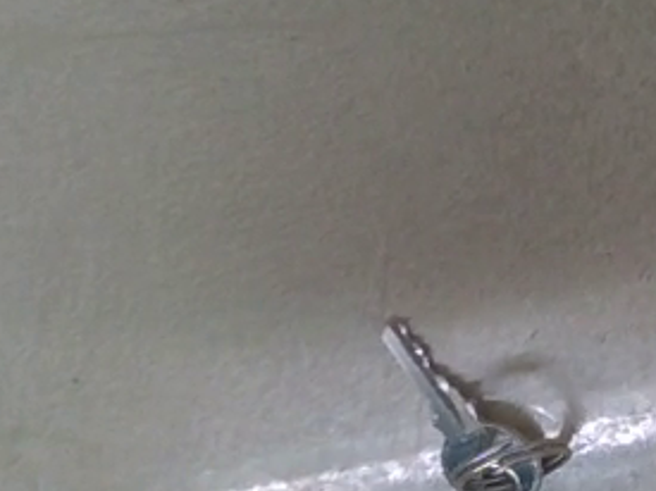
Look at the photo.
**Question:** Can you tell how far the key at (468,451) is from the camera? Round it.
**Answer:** Approximately 13 cm.

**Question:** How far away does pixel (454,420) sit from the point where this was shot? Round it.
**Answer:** Roughly 12 cm.

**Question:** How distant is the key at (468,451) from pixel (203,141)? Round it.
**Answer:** Roughly 5 cm.

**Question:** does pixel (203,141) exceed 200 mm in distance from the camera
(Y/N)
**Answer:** N.

